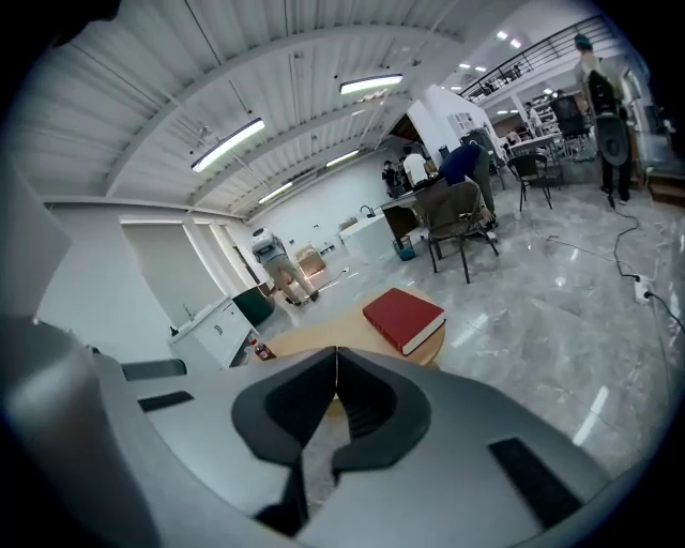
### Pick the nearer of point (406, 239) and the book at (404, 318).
the book at (404, 318)

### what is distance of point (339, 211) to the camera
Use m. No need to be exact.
5.3 metres

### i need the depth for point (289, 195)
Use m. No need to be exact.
5.0 metres

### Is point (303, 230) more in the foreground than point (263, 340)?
no

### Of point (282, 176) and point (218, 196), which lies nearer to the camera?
point (218, 196)

